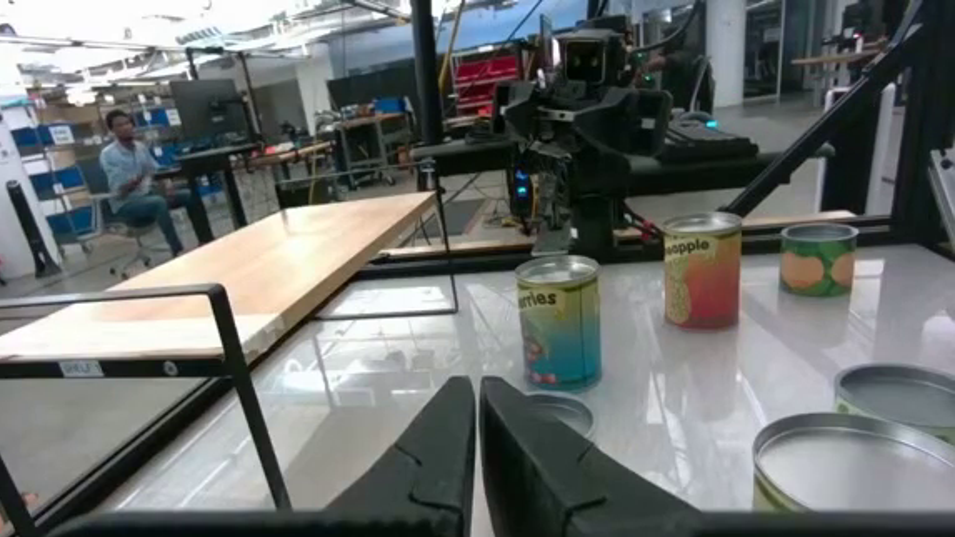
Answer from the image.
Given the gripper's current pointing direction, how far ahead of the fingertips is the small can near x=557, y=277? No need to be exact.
Approx. 12 in.
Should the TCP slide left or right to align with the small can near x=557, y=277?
I'm going with right.
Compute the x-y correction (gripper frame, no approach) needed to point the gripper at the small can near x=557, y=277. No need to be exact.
Go 4 in to the right and 3 in down.
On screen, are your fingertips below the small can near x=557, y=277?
Yes.
